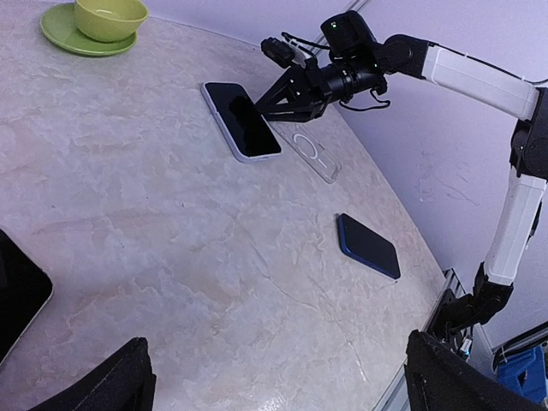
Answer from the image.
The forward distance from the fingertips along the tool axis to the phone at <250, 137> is 34.3 centimetres.
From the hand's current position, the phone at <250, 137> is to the left.
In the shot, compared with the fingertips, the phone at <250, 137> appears higher.
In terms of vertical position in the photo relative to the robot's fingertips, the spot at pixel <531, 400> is further down.
